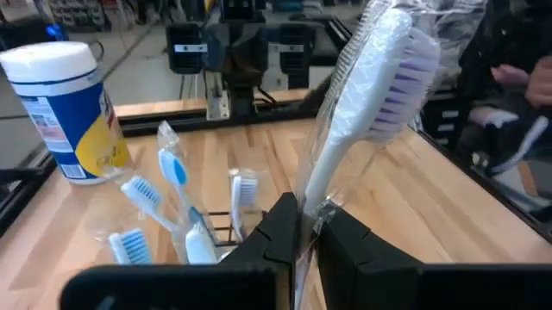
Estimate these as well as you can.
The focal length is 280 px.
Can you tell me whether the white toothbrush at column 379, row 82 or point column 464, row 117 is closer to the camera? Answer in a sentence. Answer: Between the white toothbrush at column 379, row 82 and point column 464, row 117, the one closer to the camera is the white toothbrush at column 379, row 82.
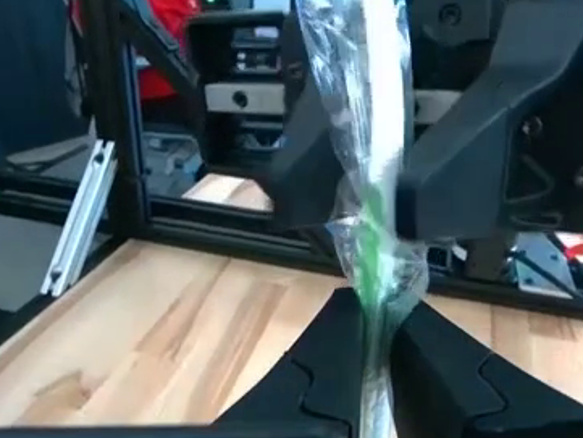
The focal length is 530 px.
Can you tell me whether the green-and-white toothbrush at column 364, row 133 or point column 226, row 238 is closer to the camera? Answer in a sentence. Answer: Between the green-and-white toothbrush at column 364, row 133 and point column 226, row 238, the one closer to the camera is the green-and-white toothbrush at column 364, row 133.
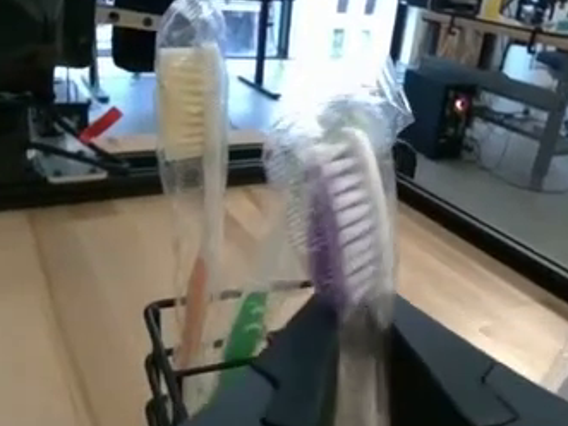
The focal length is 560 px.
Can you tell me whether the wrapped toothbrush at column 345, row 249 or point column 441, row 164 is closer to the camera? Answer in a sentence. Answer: Between the wrapped toothbrush at column 345, row 249 and point column 441, row 164, the one closer to the camera is the wrapped toothbrush at column 345, row 249.
